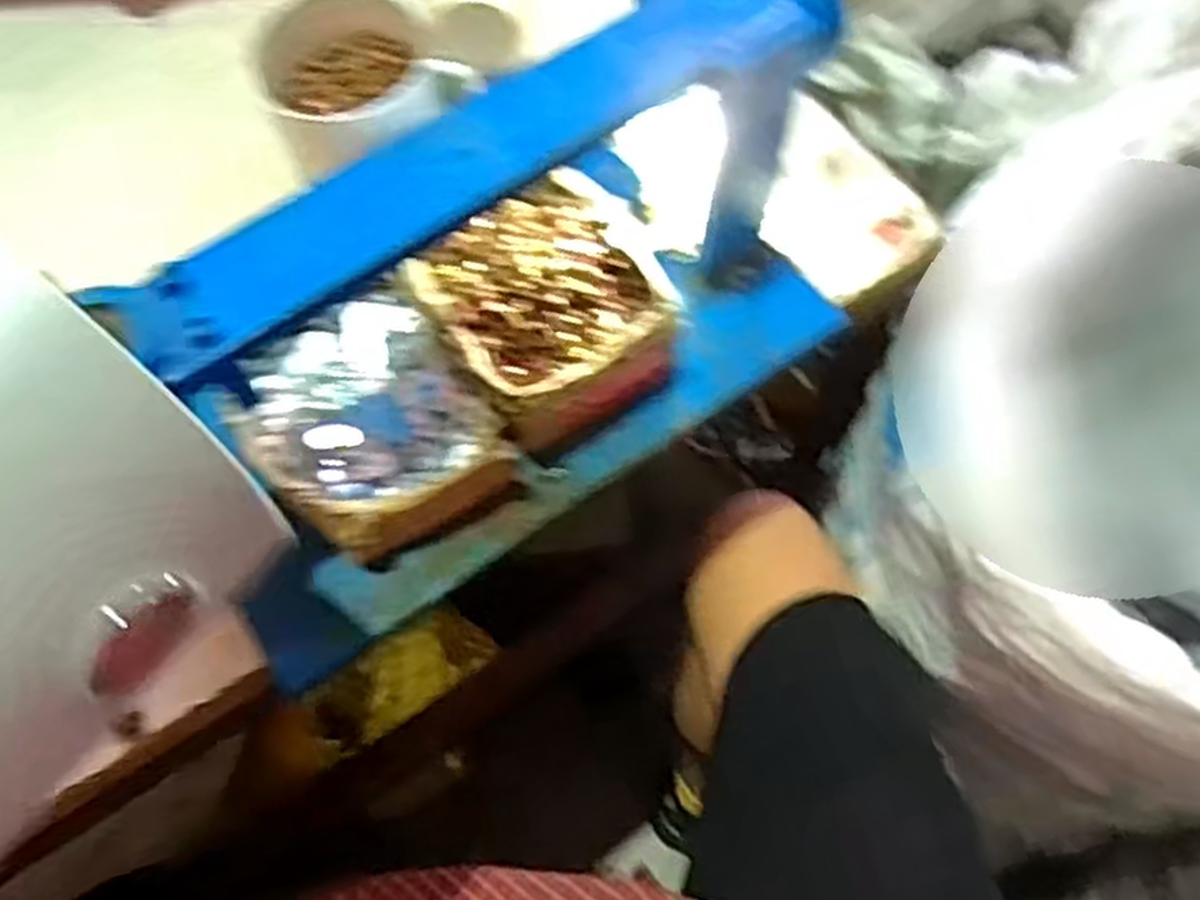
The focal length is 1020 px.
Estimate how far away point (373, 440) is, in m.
0.503
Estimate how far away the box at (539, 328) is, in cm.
54.1
